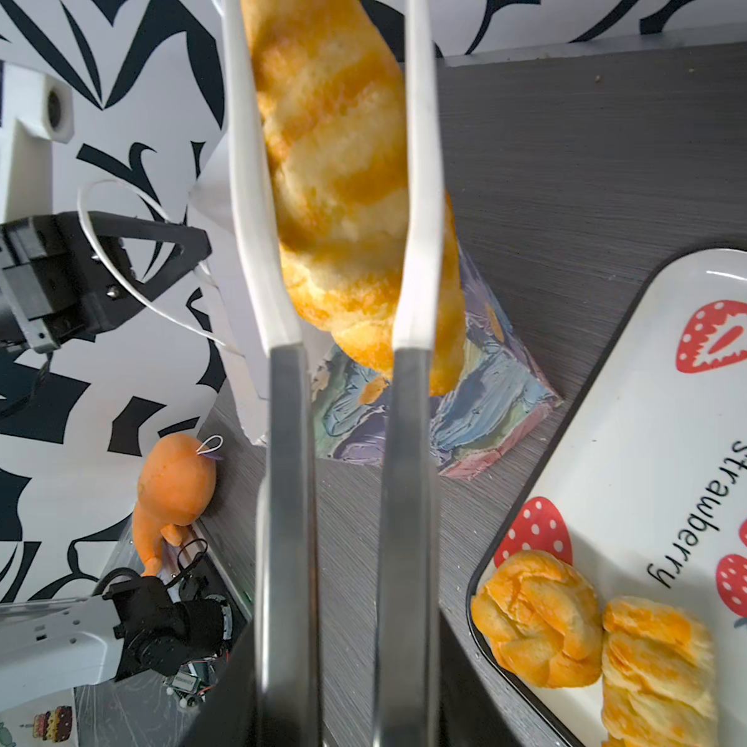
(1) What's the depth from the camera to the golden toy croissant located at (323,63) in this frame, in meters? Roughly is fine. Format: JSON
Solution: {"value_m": 0.10}
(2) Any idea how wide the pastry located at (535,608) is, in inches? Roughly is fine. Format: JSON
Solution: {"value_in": 3}
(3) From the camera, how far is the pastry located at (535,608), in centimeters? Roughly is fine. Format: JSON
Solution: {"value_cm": 31}
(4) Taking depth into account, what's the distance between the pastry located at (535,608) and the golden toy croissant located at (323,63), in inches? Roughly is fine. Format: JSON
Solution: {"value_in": 13}
